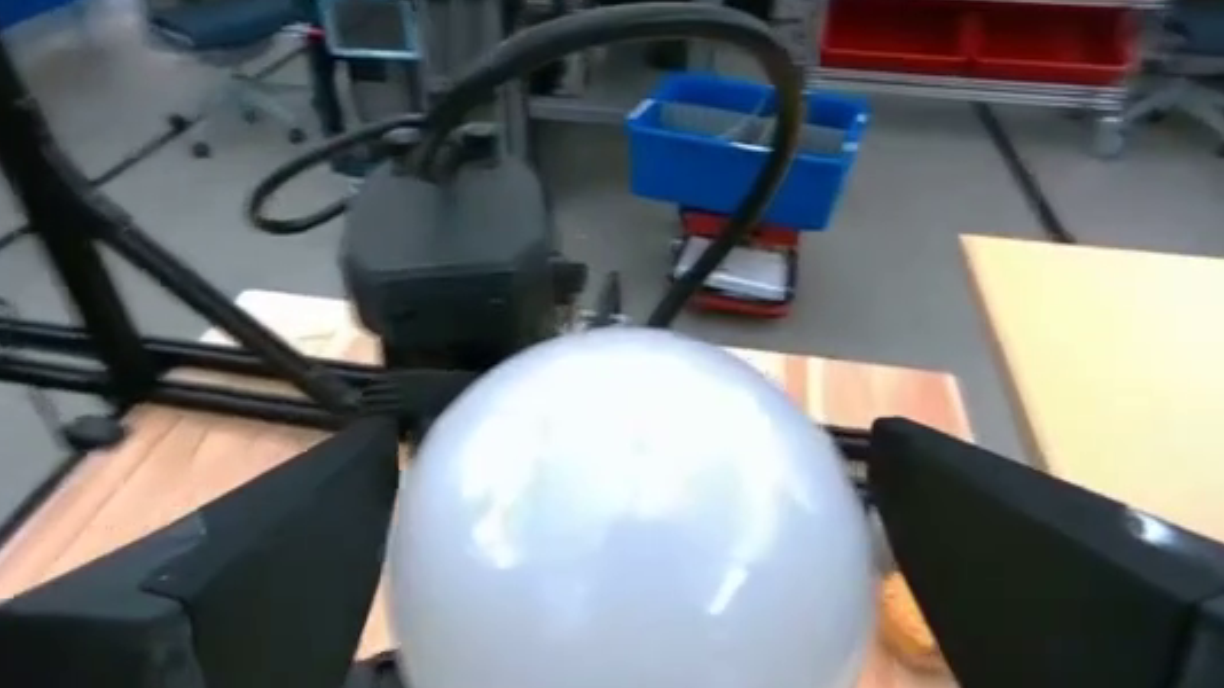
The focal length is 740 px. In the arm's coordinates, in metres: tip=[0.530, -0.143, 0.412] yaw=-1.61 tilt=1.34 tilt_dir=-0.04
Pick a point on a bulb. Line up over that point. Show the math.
Bulb: at (620, 521)
Spot straight below the gripper: (639, 444)
Gap right in the image: about -0.004 m
Gap up in the image: about -0.021 m
Image right, in the arm's axes = (cos(yaw), sin(yaw)) = (cos(-1.61), sin(-1.61)) = (-0.039, -0.999)
Image up, in the arm's axes = (-sin(yaw), cos(yaw)) = (0.999, -0.039)
Move = gap right * image right + gap up * image up = -0.004 * (-0.039, -0.999) + (-0.021) * (0.999, -0.039) = (-0.021, 0.005) m
New position = tip + move = (0.530, -0.143) + (-0.021, 0.005) = (0.509, -0.138) m
Distance to move = sqrt((-0.021)^2 + 0.005^2) = 0.022 m
Lined up before moving (within 0.02 m)? 0.022 >= 0.02, so no
